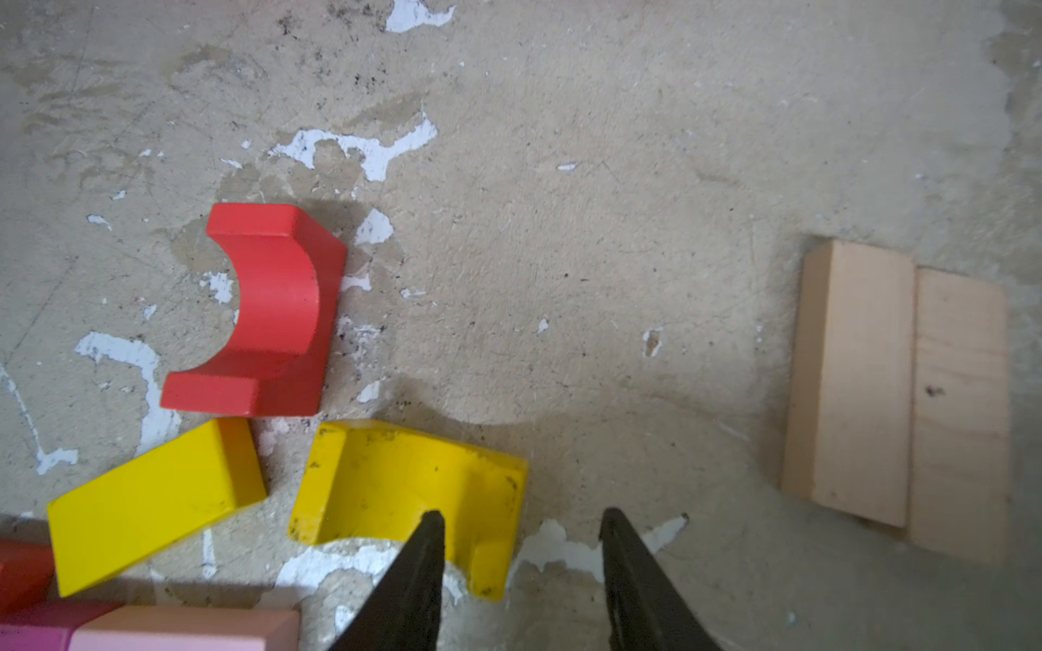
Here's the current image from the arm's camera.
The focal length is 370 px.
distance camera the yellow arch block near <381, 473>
Approximately 109 mm.
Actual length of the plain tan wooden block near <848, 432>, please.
Approximately 74 mm.
